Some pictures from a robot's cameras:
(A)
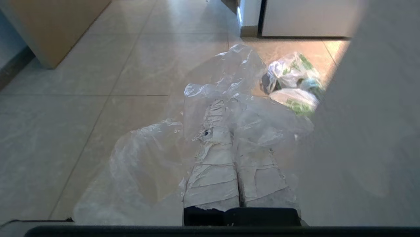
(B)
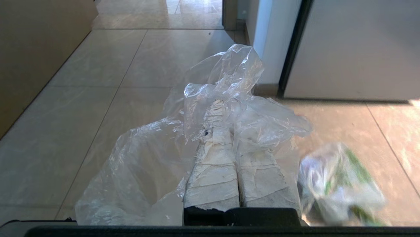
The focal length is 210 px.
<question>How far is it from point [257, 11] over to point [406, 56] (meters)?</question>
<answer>0.63 m</answer>
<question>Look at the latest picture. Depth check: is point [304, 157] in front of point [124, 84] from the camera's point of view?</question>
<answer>yes</answer>
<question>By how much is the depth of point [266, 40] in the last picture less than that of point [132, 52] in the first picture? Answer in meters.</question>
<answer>0.48 m</answer>
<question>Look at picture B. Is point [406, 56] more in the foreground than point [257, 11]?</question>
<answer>yes</answer>
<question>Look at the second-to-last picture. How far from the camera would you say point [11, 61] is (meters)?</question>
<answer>1.17 m</answer>
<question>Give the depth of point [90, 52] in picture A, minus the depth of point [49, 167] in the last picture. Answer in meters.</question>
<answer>0.52 m</answer>
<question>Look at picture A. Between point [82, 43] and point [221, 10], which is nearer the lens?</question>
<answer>point [82, 43]</answer>
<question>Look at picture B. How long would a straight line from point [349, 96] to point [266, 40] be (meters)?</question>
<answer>0.49 m</answer>
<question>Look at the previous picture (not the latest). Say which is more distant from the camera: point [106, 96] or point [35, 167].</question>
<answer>point [106, 96]</answer>
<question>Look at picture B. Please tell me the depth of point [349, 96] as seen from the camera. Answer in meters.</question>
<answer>0.97 m</answer>
